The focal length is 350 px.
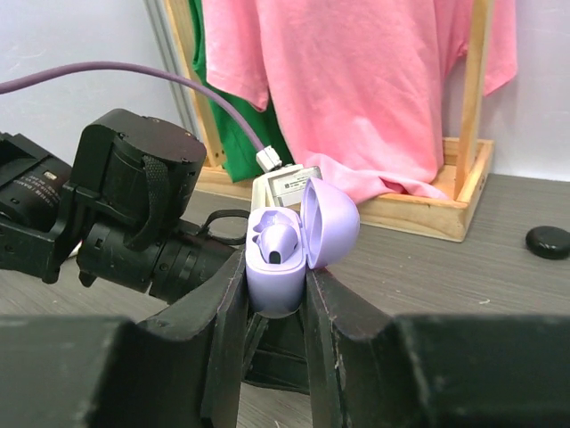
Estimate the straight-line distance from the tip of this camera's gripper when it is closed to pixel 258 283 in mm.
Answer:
38

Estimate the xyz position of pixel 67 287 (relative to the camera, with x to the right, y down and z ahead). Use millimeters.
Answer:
(-315, 102, 513)

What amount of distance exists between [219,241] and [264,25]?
298 mm

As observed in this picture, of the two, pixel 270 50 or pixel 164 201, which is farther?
pixel 270 50

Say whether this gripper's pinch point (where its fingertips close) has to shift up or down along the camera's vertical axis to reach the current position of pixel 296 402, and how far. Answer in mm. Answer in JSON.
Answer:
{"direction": "down", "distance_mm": 147}

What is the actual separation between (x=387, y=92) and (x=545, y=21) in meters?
0.228

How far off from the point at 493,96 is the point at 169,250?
570 mm

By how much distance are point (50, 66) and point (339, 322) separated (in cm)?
86.4

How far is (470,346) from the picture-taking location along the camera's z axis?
0.032 meters

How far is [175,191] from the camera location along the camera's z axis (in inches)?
8.46

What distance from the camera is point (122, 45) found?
819 millimetres

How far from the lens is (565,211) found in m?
0.474

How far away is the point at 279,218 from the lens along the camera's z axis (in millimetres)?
139

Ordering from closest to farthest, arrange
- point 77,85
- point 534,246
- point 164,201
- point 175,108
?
1. point 164,201
2. point 534,246
3. point 77,85
4. point 175,108

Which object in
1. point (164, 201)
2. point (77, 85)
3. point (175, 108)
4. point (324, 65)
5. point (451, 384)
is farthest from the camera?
point (175, 108)

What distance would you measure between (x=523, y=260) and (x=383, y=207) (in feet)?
0.581

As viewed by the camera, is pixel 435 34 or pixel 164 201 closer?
pixel 164 201

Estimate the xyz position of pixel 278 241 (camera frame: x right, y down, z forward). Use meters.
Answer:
(-0.001, 0.008, 0.115)

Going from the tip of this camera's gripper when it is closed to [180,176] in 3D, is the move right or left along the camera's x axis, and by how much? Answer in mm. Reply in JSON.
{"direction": "left", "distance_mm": 58}

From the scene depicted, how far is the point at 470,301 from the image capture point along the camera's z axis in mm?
373

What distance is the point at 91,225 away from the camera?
0.233m

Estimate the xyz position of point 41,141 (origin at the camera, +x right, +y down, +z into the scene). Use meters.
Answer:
(-0.498, -0.160, 0.722)

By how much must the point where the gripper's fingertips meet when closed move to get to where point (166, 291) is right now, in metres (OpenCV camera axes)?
(-0.077, 0.033, 0.092)

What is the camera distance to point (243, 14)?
0.431 m

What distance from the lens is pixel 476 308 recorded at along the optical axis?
364 millimetres

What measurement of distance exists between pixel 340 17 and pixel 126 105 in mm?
603
